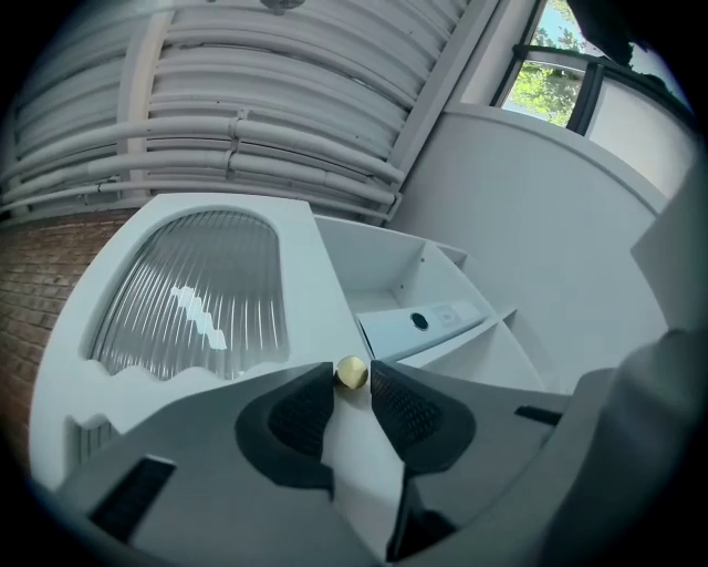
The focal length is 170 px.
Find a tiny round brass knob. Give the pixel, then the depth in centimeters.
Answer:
(351, 373), 10.7 centimeters

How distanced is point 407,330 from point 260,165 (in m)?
0.950

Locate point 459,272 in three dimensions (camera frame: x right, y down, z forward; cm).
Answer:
(31.1, -2.1, 44.5)

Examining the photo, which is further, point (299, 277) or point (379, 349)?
point (379, 349)

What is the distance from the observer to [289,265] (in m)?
0.160

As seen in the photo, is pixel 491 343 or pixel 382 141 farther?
pixel 382 141

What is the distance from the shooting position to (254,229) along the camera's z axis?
20.1 centimetres

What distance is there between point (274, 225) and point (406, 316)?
21.7 centimetres

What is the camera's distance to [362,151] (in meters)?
1.135

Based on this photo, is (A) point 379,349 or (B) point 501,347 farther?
(B) point 501,347

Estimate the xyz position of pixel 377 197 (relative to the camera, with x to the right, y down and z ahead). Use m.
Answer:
(0.156, -0.546, 1.036)

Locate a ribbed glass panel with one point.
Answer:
(188,288)

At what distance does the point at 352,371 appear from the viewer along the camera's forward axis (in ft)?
0.353

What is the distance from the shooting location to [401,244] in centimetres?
50.6

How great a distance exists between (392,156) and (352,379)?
157.3cm

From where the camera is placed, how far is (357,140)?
1.063 m

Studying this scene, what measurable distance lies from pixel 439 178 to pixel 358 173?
642mm

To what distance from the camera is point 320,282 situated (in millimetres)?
158

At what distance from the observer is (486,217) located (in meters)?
0.722
